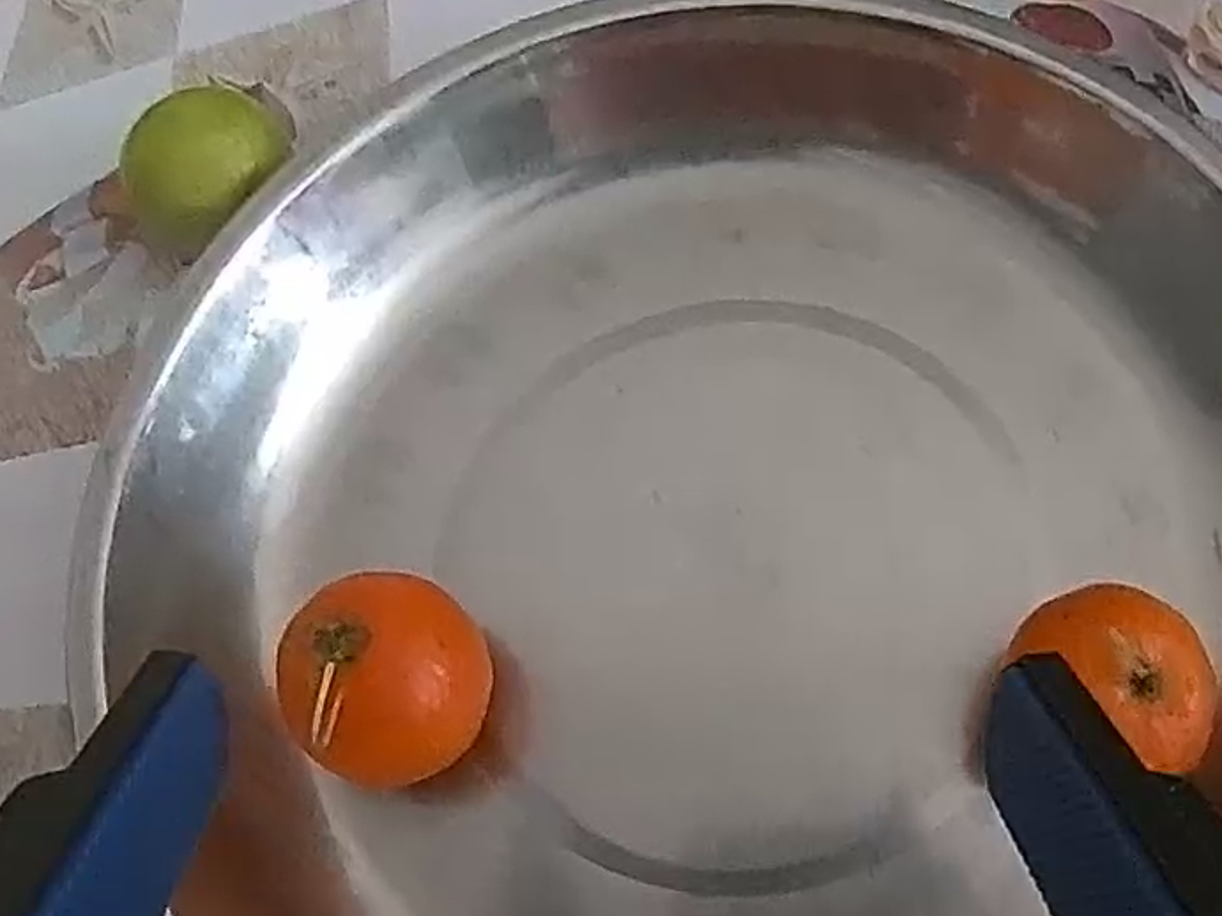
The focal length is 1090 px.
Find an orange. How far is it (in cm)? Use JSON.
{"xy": [382, 655], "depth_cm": 16.3}
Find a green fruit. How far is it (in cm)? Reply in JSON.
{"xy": [206, 144], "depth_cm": 22.2}
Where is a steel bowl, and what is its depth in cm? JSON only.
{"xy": [756, 343], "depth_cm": 21.3}
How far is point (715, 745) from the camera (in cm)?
17.8
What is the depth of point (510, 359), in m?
0.220
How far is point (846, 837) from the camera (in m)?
0.167
